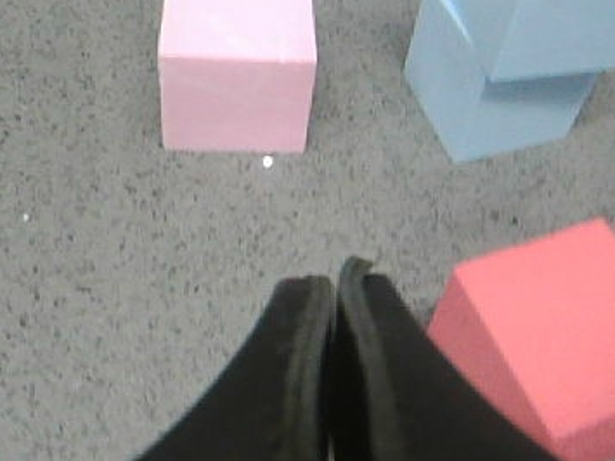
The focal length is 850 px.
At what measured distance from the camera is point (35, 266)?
33.6 centimetres

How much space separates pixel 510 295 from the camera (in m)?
0.274

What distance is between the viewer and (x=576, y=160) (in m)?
0.388

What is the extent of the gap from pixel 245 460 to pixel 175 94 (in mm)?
282

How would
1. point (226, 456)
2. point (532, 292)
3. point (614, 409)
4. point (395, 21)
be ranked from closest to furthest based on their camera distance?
point (226, 456)
point (614, 409)
point (532, 292)
point (395, 21)

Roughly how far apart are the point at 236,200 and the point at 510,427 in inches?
11.25

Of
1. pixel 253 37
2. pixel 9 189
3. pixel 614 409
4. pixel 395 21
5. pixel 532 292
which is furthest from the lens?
pixel 395 21

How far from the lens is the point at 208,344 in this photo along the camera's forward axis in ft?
1.060

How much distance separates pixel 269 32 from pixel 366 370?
261 mm

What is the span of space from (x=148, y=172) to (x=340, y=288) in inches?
10.22

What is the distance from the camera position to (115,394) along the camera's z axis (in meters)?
0.310

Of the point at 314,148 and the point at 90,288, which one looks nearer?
the point at 90,288

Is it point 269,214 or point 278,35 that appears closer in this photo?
point 278,35

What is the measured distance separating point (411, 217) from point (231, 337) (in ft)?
0.304

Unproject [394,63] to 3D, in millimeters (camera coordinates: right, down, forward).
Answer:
(43, -83, 414)

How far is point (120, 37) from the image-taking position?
41.0cm

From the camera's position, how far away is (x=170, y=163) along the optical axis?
1.210ft

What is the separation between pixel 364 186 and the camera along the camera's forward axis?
36.9 cm

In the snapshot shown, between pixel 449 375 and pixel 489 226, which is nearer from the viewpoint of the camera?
pixel 449 375

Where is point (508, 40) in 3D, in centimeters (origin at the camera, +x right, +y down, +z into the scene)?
(7.5, -7.0, 30.9)

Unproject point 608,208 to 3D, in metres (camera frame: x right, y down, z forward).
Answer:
(0.133, -0.010, 0.374)

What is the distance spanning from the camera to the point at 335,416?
11.3 centimetres

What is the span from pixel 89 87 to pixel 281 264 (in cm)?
12.8
